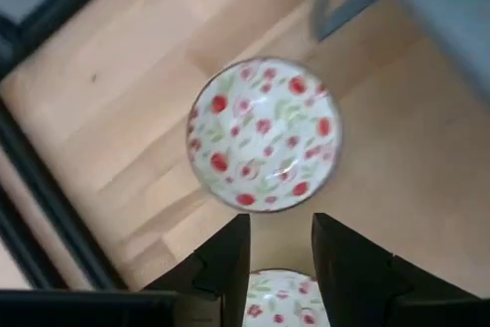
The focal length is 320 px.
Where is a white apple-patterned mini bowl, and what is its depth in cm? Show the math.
Pixel: (264, 130)
Edges: (264, 58), (264, 211)
Span in the image = 211 - 58 = 153 px
Physical span ~ 12.1 cm
Distance from the camera = focal length * physical span / span in the image = 320 * 12.1 / 153 = 25.3 cm
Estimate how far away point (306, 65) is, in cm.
30.2
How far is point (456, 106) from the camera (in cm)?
28.7
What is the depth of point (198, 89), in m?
0.315
